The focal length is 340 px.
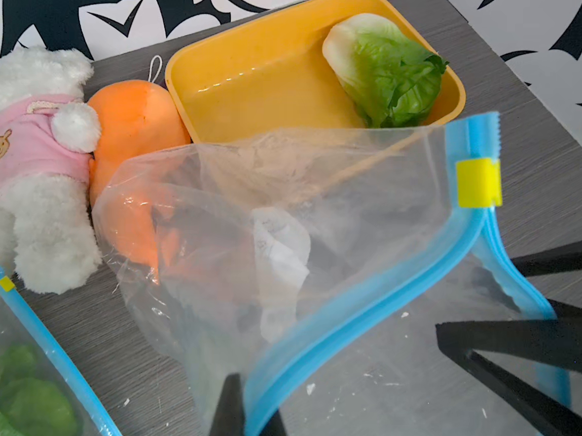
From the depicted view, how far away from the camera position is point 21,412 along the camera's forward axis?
254 millimetres

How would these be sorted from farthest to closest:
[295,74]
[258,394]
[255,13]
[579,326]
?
[255,13], [295,74], [579,326], [258,394]

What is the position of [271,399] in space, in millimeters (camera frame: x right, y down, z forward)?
(-5, 39, 81)

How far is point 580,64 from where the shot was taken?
586 millimetres

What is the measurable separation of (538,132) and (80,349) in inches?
26.88

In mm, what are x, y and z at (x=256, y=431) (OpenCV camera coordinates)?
(-8, 42, 74)

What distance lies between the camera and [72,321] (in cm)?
34.9

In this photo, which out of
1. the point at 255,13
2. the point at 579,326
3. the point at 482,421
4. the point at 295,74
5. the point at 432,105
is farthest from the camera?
the point at 255,13

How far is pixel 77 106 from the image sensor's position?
309 millimetres

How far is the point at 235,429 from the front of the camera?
73mm

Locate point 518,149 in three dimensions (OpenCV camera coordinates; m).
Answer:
(0.326, -0.097, 0.550)

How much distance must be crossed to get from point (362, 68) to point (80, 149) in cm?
34.1

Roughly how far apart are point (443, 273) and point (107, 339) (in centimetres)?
37.6

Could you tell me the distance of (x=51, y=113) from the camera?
0.333m

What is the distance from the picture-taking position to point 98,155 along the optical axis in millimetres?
342

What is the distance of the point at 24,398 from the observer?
262 mm

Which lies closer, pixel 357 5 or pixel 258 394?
pixel 258 394

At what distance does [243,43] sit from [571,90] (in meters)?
0.531

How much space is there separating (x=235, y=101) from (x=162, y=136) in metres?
0.157

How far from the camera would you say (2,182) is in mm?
302

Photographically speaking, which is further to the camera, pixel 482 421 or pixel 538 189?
pixel 538 189

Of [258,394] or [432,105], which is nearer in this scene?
[258,394]

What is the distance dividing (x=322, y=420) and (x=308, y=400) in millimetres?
21
